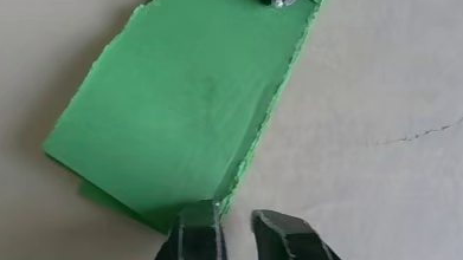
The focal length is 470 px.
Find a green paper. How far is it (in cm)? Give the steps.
Pixel: (160, 130)
Edges: (145, 5), (288, 74)
Size in pixels = √((288 - 145)² + (74 - 5)²) = 159 px
Real size ≈ 3.9 cm
Depth = focal length × real size / size in pixels = 470 × 3.9 / 159 = 11.5 cm
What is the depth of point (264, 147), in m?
0.114
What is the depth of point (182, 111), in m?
0.110
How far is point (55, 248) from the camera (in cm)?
9.9
